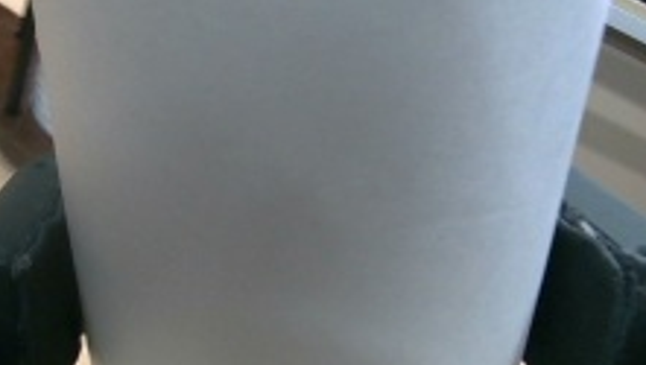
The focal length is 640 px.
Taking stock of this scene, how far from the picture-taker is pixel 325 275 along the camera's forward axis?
55mm

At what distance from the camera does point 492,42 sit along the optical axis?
4.8cm

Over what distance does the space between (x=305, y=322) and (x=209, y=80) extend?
0.079 feet

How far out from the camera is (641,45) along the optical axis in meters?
1.443

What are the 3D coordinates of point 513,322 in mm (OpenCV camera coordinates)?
(20, 15, 72)

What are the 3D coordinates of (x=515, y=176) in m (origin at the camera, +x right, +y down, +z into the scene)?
(0.017, -0.001, 0.058)

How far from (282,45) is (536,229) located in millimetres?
36

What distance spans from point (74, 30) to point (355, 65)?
2.3 cm

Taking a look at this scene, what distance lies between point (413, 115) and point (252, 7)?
0.015m

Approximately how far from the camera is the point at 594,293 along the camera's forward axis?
7.6cm

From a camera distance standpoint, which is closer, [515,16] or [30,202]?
[515,16]

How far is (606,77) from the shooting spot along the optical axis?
1.489 metres

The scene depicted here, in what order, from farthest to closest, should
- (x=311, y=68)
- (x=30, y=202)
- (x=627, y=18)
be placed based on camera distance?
(x=627, y=18) → (x=30, y=202) → (x=311, y=68)

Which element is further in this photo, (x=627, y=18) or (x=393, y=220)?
(x=627, y=18)

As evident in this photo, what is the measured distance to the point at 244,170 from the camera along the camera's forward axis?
4.9cm

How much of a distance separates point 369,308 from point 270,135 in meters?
0.020

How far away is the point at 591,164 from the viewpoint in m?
1.577

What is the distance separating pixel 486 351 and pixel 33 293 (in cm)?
4.9

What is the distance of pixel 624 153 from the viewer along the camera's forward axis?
1.551m

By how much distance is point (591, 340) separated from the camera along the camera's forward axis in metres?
0.077

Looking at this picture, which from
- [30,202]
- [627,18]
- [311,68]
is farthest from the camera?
[627,18]

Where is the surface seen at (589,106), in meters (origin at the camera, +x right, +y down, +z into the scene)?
(0.595, -0.175, 1.525)
